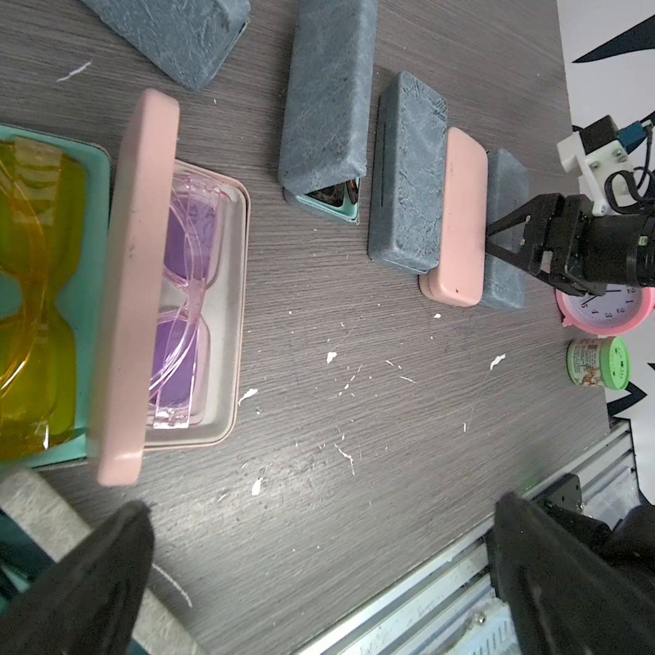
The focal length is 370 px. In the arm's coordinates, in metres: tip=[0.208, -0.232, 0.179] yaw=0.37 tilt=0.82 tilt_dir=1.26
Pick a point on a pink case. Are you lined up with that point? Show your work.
Pink case: pixel (453, 285)
Where the gripper would land if lowered straight down: (175, 434)
Gap right in the image: about 0.240 m
Gap up in the image: about 0.110 m
Image right, in the arm's axes = (cos(yaw), sin(yaw)) = (cos(0.37), sin(0.37)) = (0.932, 0.362)
Image up, in the arm's axes = (-sin(yaw), cos(yaw)) = (-0.362, 0.932)
Move = gap right * image right + gap up * image up = 0.240 * (0.932, 0.362) + 0.110 * (-0.362, 0.932) = (0.184, 0.189) m
Target = tip + move = (0.208, -0.232) + (0.184, 0.189) = (0.392, -0.043) m
Distance to move = sqrt(0.184^2 + 0.189^2) = 0.264 m
Lined up (within 0.02 m)? 0.264 >= 0.02, so no
